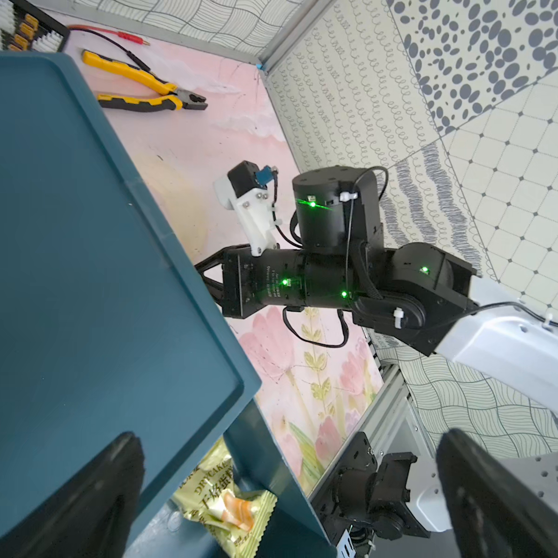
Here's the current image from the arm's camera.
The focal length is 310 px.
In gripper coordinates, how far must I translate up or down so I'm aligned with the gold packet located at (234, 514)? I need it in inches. down by 5.2in
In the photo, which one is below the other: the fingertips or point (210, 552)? point (210, 552)
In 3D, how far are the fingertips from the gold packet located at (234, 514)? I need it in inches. 5.8in
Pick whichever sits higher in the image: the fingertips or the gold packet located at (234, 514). the fingertips
